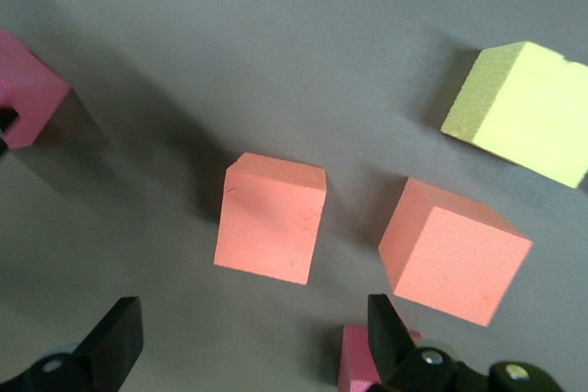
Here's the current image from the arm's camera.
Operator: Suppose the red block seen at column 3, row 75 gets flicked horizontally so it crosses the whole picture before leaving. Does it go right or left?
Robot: right
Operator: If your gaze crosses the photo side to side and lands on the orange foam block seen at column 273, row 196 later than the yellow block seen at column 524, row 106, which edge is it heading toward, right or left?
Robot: left
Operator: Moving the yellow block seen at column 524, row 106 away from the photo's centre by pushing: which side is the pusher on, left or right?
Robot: left
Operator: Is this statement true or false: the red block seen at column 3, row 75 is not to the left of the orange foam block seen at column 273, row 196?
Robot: false
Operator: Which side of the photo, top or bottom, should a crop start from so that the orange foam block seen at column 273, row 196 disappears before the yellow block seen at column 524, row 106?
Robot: bottom
